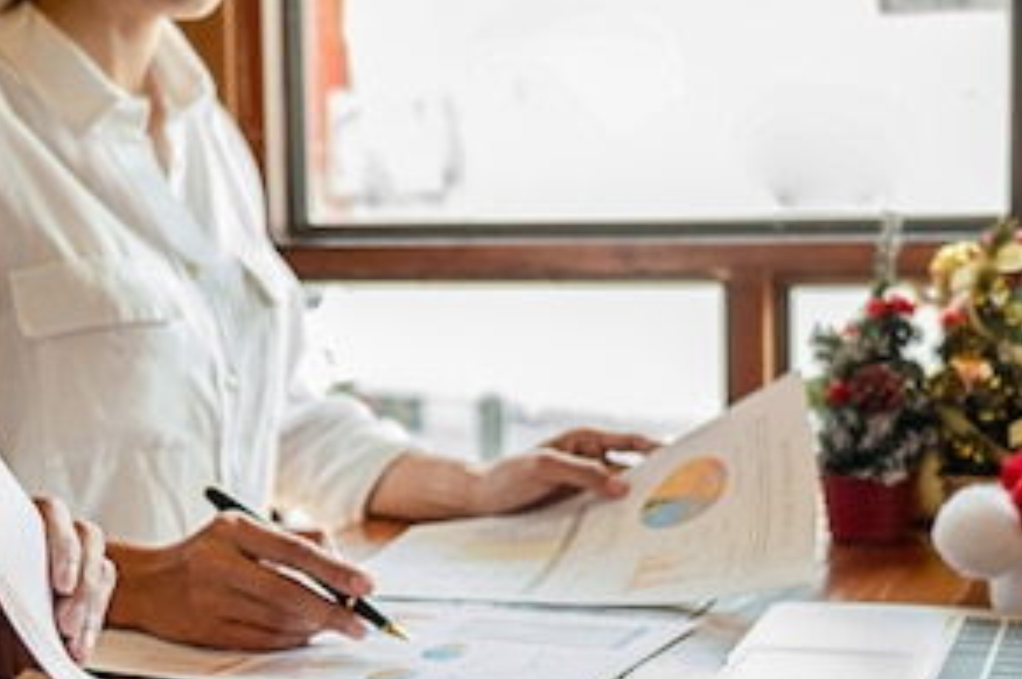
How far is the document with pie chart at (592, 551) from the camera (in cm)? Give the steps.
Edges: (374, 591), (812, 414)
Actual size ≈ 37.5 cm
Size in the image = √((812 - 374)² + (591 - 414)²) = 472 px
Focal length ≈ 2120 px
Distance from the camera = focal length · actual size / size in the image = 2120 · 37.5 / 472 = 168.4 cm
